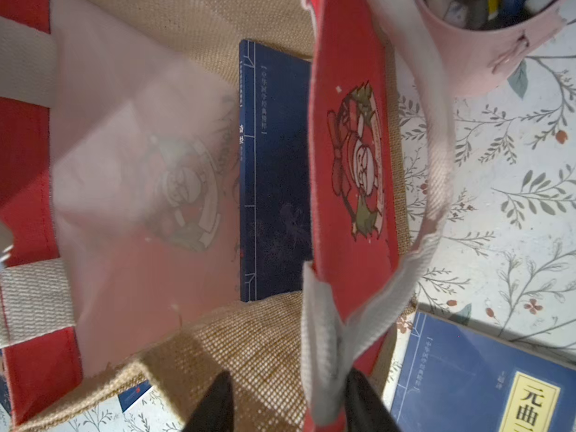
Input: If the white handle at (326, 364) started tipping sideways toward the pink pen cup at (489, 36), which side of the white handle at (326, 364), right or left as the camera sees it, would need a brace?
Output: Right.
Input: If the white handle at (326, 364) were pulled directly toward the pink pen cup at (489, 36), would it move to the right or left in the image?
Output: Right.
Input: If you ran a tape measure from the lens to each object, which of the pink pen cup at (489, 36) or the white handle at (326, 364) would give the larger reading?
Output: The pink pen cup.
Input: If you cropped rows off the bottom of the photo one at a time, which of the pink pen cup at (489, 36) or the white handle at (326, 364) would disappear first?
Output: The white handle.
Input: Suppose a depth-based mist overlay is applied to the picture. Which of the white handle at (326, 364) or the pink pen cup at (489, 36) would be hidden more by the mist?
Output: The pink pen cup.
